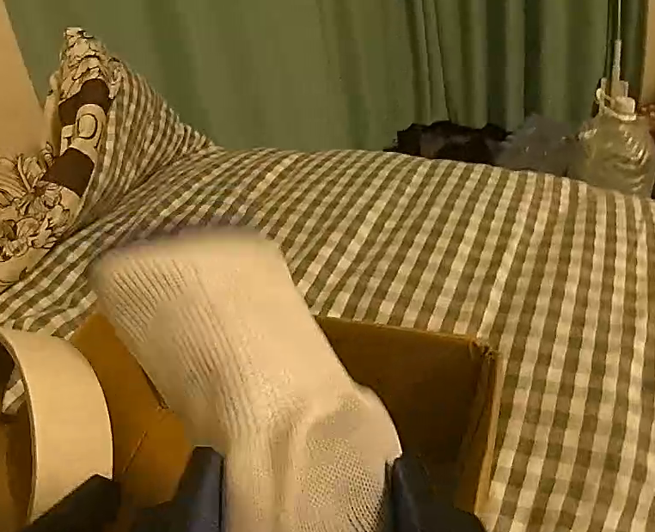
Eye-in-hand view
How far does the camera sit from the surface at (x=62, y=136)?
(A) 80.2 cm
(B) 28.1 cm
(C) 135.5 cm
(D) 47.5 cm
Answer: D
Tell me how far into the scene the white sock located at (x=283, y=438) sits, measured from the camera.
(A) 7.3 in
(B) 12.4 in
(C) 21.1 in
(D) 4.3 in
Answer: D
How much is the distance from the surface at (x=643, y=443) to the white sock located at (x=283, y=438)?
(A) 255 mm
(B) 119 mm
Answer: A
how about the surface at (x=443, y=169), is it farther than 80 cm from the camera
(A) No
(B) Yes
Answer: A
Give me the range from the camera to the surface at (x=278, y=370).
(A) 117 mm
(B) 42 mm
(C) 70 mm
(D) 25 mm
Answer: A
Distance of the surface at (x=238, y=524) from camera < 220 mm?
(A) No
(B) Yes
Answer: B
